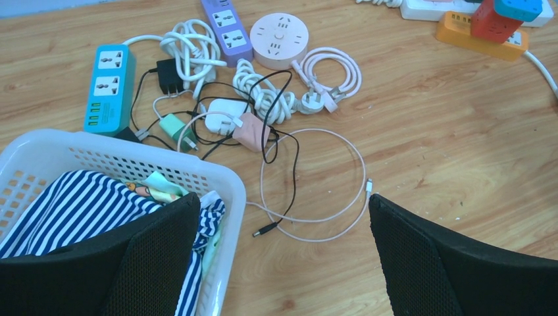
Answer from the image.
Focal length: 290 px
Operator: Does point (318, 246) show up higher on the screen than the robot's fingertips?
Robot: No.
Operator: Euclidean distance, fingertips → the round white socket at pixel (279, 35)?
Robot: The round white socket at pixel (279, 35) sits 40.4 centimetres from the gripper's fingertips.
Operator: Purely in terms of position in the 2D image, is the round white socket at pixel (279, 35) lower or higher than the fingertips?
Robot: In the 2D image, the round white socket at pixel (279, 35) appears higher than the fingertips.
